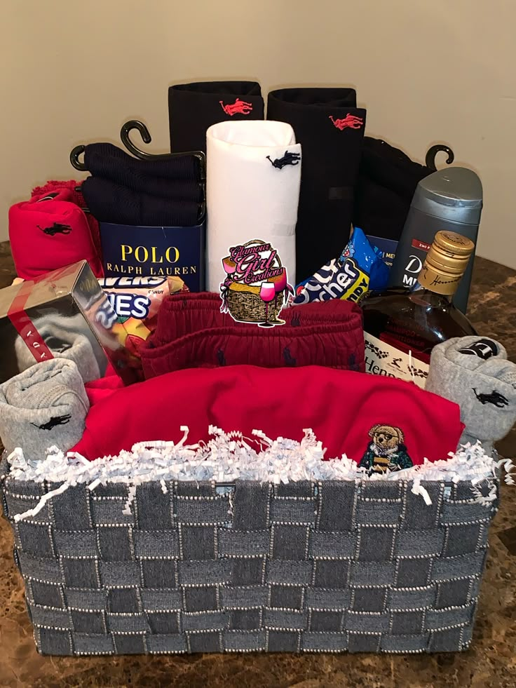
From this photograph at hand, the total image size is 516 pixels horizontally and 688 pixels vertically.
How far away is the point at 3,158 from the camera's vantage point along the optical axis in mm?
1586

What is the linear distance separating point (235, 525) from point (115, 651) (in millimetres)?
168

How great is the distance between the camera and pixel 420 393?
50 centimetres

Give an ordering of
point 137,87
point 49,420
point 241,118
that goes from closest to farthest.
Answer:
1. point 49,420
2. point 241,118
3. point 137,87

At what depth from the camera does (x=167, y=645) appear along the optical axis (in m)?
0.55

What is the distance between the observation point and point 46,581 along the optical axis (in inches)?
21.0

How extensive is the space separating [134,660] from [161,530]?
132 millimetres

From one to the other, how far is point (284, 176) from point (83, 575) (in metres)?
0.43

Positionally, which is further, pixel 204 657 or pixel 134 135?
pixel 134 135

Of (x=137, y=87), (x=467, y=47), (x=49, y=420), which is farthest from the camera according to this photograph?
(x=137, y=87)

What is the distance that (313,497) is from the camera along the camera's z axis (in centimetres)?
49

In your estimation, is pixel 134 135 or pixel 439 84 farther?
pixel 134 135

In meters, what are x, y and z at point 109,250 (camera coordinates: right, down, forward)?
(-0.17, -0.11, 0.74)

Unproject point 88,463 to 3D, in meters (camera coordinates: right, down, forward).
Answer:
(-0.13, 0.09, 0.49)

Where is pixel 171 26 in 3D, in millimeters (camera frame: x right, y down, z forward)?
(-216, -793, 1587)

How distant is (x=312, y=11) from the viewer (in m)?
1.49

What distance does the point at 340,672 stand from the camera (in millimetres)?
531

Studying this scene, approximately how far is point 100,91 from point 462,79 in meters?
0.89

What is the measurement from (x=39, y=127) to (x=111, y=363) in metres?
1.21

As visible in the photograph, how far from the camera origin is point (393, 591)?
544mm

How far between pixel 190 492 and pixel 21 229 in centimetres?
41

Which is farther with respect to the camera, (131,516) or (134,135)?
(134,135)

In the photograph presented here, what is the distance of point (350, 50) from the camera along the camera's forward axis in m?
1.49
